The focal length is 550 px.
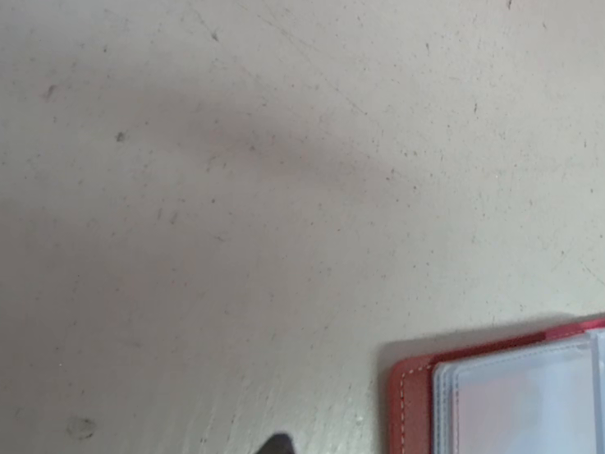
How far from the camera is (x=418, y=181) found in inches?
6.57

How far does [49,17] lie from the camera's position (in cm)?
14.5

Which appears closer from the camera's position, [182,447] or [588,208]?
[182,447]

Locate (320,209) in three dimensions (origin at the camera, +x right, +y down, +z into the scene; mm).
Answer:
(6, -5, 161)

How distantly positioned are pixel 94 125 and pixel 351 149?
2.43 inches

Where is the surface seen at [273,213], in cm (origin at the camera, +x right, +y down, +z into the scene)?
(-0.6, -0.4, 15.8)

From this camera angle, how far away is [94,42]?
0.147 m

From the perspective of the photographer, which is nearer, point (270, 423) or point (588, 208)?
point (270, 423)

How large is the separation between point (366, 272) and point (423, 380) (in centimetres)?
3.4

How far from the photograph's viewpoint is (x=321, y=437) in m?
0.163

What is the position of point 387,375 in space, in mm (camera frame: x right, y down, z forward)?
(26, 40, 167)

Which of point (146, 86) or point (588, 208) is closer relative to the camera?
point (146, 86)

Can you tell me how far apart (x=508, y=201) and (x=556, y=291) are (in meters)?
0.035

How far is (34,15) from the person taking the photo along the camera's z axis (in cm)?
14.5

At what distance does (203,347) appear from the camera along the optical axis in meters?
0.155

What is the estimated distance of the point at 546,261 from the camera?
0.584ft

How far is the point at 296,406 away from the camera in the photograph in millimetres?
161

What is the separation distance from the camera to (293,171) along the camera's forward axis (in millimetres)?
159

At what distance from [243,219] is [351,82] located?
0.153 ft

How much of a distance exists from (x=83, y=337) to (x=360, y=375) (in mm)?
68

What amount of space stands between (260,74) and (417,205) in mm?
57
